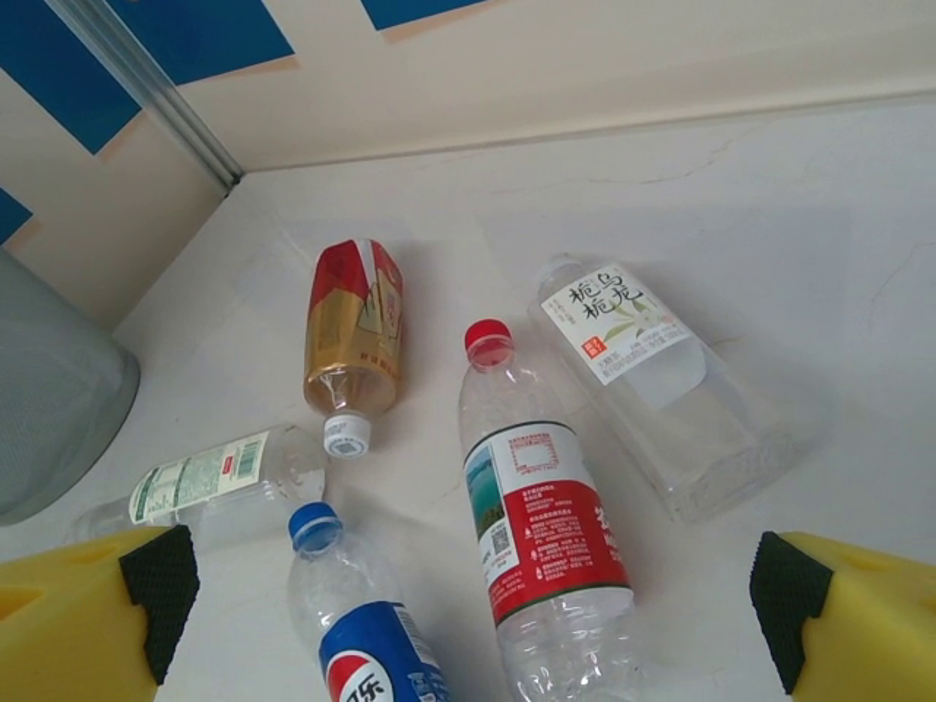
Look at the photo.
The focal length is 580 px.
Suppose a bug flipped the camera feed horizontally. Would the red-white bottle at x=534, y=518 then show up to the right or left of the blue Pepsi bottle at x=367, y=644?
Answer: left
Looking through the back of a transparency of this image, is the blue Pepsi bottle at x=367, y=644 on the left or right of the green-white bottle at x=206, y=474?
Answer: left
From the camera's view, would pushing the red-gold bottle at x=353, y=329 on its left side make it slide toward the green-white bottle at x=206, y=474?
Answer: no
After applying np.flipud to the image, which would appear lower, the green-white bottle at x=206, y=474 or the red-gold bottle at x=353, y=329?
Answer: the red-gold bottle
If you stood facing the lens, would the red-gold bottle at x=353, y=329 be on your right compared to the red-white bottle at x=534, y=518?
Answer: yes
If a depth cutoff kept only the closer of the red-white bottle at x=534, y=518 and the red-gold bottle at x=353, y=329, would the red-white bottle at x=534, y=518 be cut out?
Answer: no
